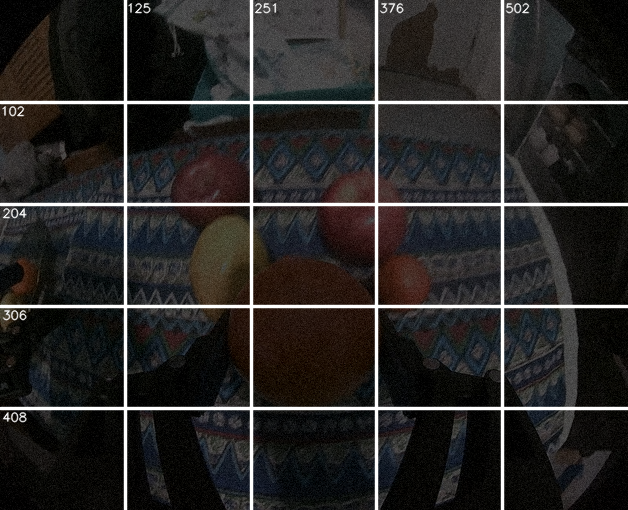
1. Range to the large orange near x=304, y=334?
0.076 m
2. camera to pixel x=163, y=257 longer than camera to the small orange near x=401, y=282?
yes
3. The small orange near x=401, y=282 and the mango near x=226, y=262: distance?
0.121 m
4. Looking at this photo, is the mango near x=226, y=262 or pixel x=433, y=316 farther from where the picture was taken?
pixel x=433, y=316
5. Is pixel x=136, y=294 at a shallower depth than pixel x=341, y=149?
yes
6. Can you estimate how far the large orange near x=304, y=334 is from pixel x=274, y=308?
0.014 m
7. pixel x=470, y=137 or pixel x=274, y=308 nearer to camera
pixel x=274, y=308
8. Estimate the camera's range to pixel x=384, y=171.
0.239 m
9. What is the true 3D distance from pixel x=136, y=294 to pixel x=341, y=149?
0.260 m
